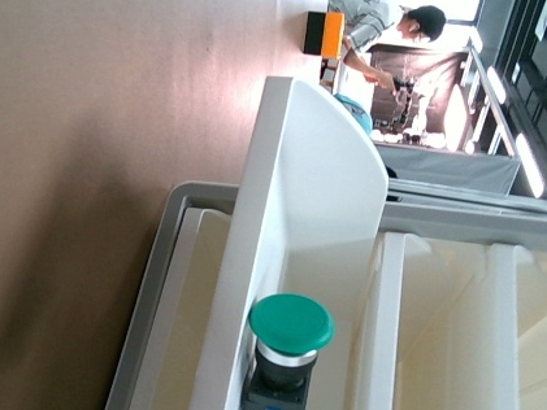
Ranking the point at (66, 277) and the point at (313, 0) by distance from the camera, which comes out farther? point at (313, 0)
Camera-wise, the point at (85, 406) or the point at (425, 283), which is closer? point at (85, 406)
Need depth of the point at (230, 170) from the camera. [inches] Digits only. 20.4
I want to know how far the point at (66, 277) is from the point at (230, 170). [inches] Digits only. 12.1
What's the straight distance from the point at (313, 0) over to the point at (177, 5) in inches? Digits only. 32.1
